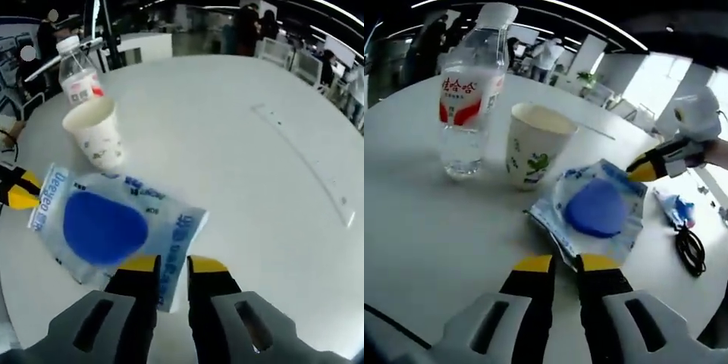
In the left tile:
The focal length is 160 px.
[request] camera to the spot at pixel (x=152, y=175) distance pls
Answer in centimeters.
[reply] approximately 19.7 centimeters
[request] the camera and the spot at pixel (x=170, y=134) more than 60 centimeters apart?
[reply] no
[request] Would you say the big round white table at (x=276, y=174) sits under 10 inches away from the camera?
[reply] yes
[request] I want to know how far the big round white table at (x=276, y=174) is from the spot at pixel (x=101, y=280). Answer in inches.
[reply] approximately 9.8 inches
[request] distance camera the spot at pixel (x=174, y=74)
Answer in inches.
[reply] approximately 15.0 inches
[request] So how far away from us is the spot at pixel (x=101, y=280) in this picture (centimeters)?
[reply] approximately 11.9 centimeters
